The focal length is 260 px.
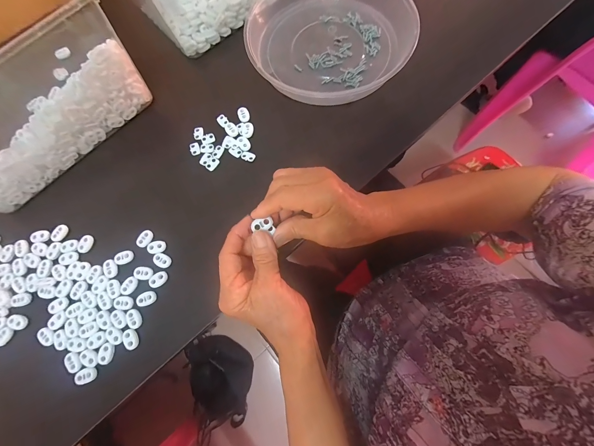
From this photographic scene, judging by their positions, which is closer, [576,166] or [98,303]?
[98,303]

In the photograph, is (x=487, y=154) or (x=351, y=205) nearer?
(x=351, y=205)

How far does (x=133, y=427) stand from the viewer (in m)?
0.919

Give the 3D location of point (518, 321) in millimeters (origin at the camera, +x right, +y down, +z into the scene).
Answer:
(179, 80, 207)

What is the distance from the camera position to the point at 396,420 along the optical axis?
23.3 cm

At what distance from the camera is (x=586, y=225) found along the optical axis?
20.2 centimetres

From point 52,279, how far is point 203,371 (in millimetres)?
739

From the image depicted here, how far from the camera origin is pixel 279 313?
0.729 ft

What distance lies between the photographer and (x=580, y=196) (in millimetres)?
220

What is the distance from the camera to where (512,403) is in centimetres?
16.3

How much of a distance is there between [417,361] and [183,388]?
1.170 meters

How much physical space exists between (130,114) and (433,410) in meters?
0.494

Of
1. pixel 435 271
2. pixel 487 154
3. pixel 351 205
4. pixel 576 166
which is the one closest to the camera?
pixel 351 205

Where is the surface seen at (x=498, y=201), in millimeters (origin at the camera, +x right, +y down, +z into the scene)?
(203, -22, 257)

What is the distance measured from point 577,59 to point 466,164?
1.538 feet

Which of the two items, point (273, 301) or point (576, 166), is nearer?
point (273, 301)

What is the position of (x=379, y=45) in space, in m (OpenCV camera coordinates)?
(0.124, -0.265, 0.382)

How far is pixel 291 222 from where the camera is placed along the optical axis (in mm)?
244

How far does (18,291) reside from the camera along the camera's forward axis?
310 millimetres

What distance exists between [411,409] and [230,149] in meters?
0.353

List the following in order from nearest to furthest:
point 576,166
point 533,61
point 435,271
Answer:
point 435,271, point 533,61, point 576,166

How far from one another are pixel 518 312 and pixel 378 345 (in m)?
0.150

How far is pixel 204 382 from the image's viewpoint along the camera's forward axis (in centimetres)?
90.2
